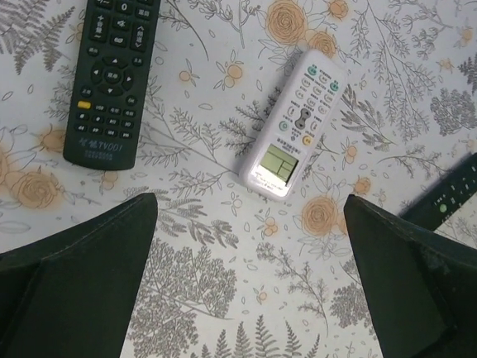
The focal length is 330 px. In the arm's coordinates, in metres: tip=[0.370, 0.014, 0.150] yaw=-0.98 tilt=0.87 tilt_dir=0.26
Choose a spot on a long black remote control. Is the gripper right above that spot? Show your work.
Long black remote control: at (467, 179)
Spot straight below the gripper: (196, 174)
Offset right in the image ≈ 0.300 m
Offset up in the image ≈ -0.013 m
Image right, in the arm's axes = (cos(yaw), sin(yaw)) = (cos(-0.98), sin(-0.98)) = (0.557, -0.830)
Image up, in the arm's axes = (-sin(yaw), cos(yaw)) = (0.830, 0.557)
Move = offset right · image right + offset up · image up = 0.300 · (0.557, -0.830) + (-0.013) · (0.830, 0.557) = (0.156, -0.256) m
Target = tip + move = (0.370, 0.014) + (0.156, -0.256) = (0.526, -0.242) m
Distance to move = √(0.156² + (-0.256)²) = 0.300 m
Lined up (within 0.02 m)? 0.300 ≥ 0.02, so no
